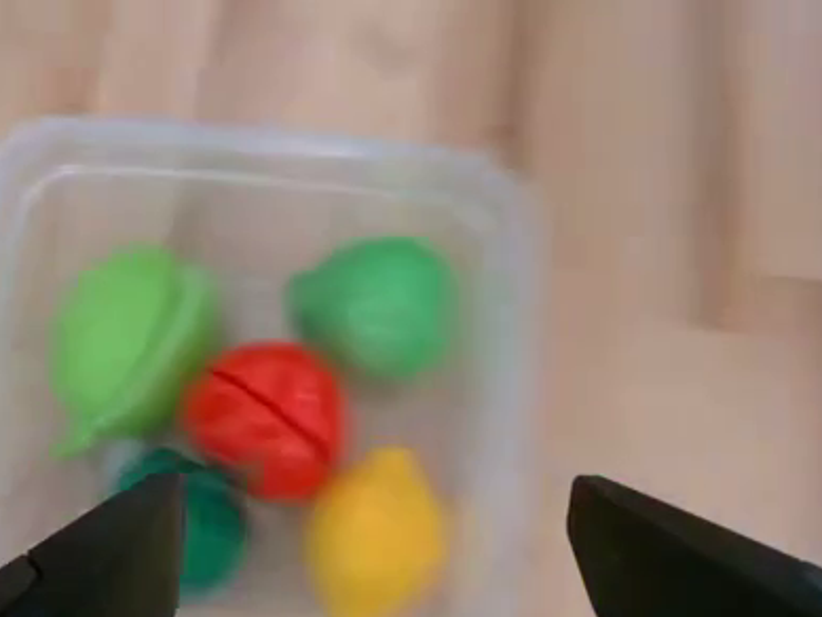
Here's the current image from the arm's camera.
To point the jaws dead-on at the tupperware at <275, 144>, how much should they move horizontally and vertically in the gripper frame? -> left 2.2 centimetres, up 5.1 centimetres
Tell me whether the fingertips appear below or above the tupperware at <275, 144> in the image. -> below
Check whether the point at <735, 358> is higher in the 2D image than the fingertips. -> yes
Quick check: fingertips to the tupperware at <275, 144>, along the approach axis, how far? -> ~12.9 centimetres
